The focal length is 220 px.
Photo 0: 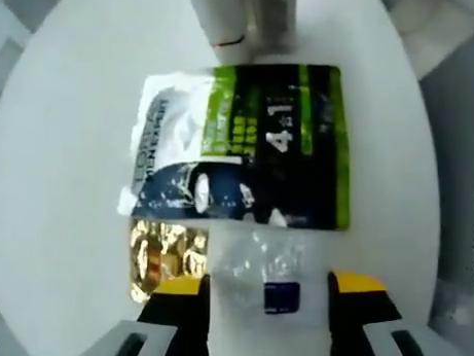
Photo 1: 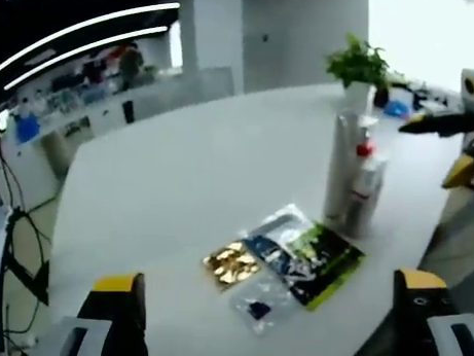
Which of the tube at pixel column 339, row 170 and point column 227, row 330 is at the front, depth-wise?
point column 227, row 330
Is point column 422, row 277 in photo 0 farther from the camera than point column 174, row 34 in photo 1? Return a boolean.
False
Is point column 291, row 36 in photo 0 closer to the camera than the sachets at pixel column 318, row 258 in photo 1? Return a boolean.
True
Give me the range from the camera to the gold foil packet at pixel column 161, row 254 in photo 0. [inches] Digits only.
5.4
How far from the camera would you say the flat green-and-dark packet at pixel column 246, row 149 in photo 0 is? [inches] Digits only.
5.4
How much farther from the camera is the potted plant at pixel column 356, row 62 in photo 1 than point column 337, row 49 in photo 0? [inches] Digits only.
27.5
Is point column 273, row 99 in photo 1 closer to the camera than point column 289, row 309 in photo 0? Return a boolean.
False
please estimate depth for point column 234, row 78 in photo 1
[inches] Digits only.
108.5
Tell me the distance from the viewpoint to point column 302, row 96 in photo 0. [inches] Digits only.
5.4
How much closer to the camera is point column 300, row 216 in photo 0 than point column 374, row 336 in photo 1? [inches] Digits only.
1.4
